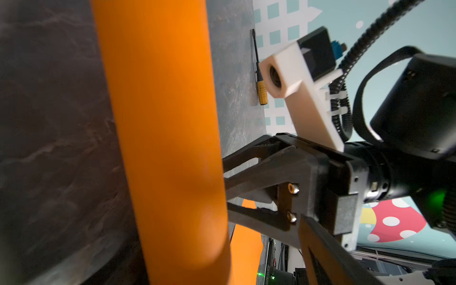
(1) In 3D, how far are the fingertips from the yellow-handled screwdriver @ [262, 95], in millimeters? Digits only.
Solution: 342
